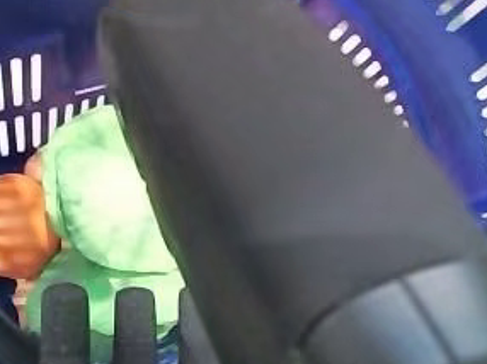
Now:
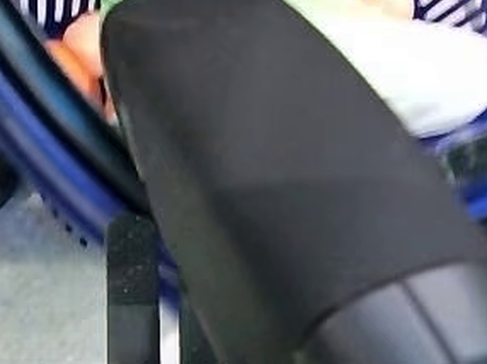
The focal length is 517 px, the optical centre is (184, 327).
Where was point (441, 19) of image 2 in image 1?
hidden
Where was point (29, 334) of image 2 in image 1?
out of view
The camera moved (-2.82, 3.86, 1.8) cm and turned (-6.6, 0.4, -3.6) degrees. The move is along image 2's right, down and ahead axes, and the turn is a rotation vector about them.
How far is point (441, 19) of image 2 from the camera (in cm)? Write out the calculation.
Same point in image 1: hidden, so can't triangulate
Estimated depth ≈ 42.5 cm
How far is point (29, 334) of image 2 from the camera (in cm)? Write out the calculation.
Same point in image 1: out of view, so can't triangulate
Estimated depth ≈ 47.2 cm
